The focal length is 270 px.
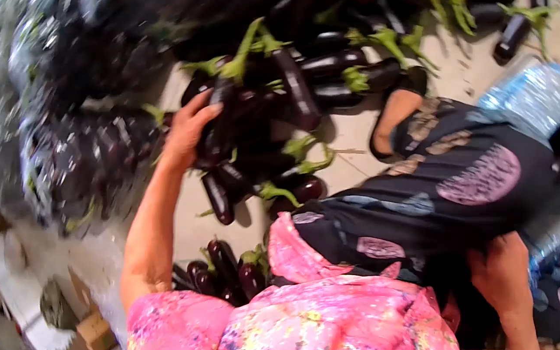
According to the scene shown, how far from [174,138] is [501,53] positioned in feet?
2.355

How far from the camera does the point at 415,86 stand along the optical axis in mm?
527

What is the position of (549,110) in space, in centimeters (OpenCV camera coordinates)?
(38.2, -10.3, 22.9)

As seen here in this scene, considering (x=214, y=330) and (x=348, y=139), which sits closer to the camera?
(x=214, y=330)

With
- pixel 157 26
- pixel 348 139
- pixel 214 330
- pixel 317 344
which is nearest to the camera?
pixel 317 344

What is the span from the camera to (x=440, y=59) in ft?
1.649

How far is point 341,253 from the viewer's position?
32.7cm

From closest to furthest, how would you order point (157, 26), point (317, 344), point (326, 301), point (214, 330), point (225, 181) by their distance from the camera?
point (317, 344), point (214, 330), point (326, 301), point (157, 26), point (225, 181)

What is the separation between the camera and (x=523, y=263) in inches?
8.05

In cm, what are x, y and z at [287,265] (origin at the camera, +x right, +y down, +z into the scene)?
(0.8, 12.8, 36.3)

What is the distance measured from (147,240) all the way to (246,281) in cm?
43.2

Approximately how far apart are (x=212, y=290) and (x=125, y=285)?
1.735 feet

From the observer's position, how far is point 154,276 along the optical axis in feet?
1.106

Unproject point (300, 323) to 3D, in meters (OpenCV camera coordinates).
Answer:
(0.014, 0.139, 0.224)

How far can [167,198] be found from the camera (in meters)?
0.387

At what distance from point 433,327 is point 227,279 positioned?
2.223ft

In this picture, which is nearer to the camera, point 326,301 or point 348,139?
point 326,301

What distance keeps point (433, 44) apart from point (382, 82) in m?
0.186

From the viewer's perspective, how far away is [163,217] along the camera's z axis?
0.378 m

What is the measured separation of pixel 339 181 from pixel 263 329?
0.477 metres

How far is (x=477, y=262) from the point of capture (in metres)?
0.245

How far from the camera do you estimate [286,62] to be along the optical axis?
1.760ft

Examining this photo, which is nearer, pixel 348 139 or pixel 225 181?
pixel 348 139
